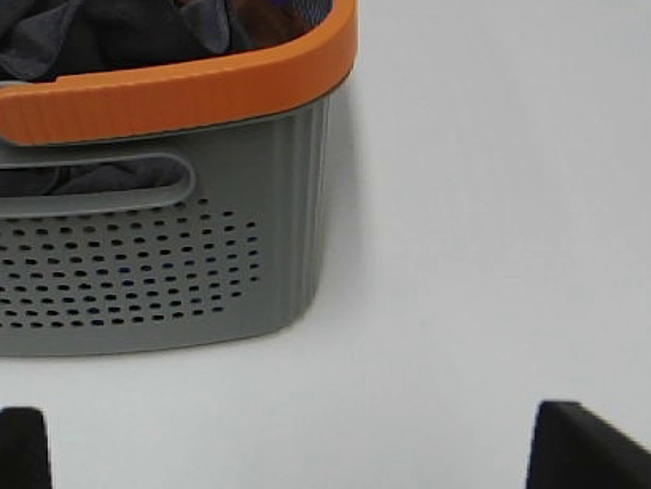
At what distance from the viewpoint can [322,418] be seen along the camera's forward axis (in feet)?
1.34

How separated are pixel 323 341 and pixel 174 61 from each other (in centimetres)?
17.7

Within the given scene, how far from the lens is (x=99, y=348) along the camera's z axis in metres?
0.42

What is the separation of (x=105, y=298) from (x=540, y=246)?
0.873 feet

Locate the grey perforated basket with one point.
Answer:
(101, 273)

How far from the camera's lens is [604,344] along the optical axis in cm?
44.4

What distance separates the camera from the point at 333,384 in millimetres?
421

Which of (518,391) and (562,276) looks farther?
(562,276)

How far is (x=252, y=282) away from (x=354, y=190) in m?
0.15

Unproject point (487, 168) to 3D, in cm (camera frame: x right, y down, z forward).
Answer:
(11.0, -5.2, 54.1)

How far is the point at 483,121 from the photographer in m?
0.57

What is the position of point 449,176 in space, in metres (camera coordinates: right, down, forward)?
(0.083, -0.046, 0.534)

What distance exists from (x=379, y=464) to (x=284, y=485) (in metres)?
0.05

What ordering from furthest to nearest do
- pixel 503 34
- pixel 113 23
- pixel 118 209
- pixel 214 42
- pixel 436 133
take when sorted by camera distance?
1. pixel 503 34
2. pixel 436 133
3. pixel 214 42
4. pixel 113 23
5. pixel 118 209

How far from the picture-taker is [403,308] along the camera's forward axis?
45.7 cm

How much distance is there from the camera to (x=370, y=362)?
431 mm

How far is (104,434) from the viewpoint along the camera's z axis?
1.305 feet

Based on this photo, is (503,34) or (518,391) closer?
(518,391)
